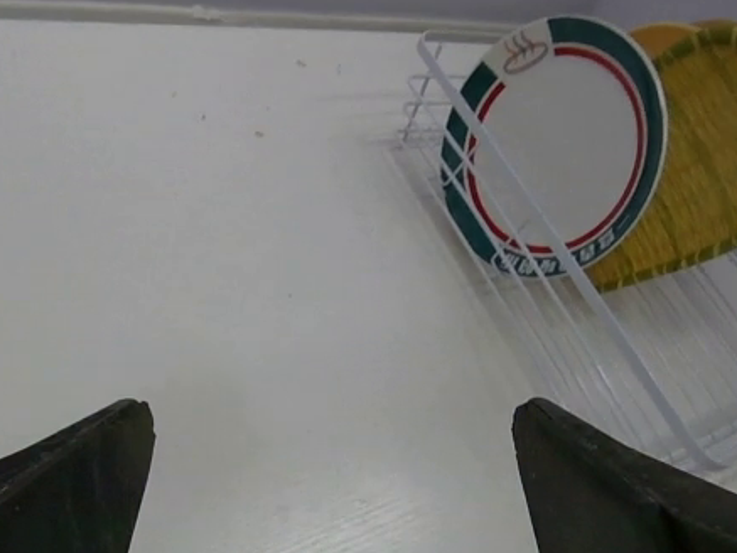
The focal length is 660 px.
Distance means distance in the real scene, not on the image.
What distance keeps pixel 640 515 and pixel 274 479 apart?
338 mm

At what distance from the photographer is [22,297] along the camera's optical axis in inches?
15.99

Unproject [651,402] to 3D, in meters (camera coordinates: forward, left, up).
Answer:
(0.559, -0.242, -0.108)

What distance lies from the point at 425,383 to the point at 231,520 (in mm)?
176

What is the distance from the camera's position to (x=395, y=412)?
45.7 cm

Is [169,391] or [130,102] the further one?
[130,102]

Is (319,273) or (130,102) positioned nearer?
(319,273)

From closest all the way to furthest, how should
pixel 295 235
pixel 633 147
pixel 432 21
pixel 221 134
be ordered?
1. pixel 633 147
2. pixel 295 235
3. pixel 221 134
4. pixel 432 21

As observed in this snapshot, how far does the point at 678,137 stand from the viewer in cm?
55.4

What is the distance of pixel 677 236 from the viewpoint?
21.49 inches

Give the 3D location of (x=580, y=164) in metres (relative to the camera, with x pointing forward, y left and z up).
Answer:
(0.513, -0.161, 0.084)

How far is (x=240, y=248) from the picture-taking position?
0.494 meters

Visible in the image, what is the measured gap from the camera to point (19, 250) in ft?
1.394

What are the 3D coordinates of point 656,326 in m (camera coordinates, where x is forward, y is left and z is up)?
(0.625, -0.273, -0.048)

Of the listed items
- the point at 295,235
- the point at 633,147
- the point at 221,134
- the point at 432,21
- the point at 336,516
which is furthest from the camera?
the point at 432,21

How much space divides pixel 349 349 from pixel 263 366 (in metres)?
0.067

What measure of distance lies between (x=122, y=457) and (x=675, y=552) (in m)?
0.101

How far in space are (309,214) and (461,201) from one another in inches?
5.31

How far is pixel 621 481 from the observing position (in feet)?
0.298

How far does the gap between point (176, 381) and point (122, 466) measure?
0.292 meters

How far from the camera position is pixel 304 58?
2.197ft

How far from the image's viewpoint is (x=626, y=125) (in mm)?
479

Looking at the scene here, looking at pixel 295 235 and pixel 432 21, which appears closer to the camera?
pixel 295 235
